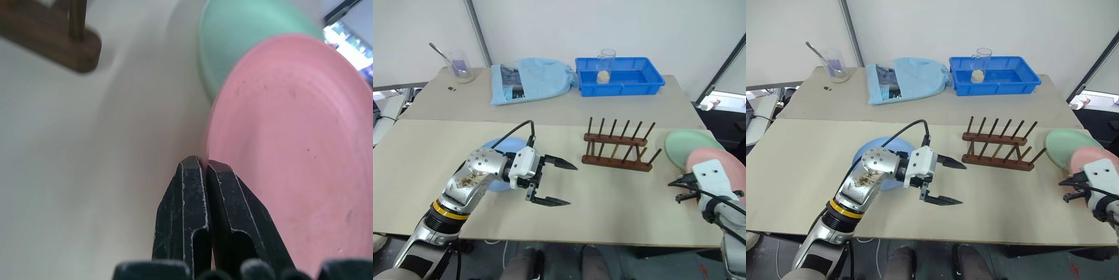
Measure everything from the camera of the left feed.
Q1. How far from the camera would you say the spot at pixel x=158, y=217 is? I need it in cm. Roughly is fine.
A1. around 7 cm

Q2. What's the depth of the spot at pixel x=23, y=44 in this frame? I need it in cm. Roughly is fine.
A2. around 14 cm

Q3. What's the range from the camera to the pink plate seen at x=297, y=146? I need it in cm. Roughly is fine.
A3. around 16 cm

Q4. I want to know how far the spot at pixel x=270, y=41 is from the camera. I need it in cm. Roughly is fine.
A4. around 14 cm

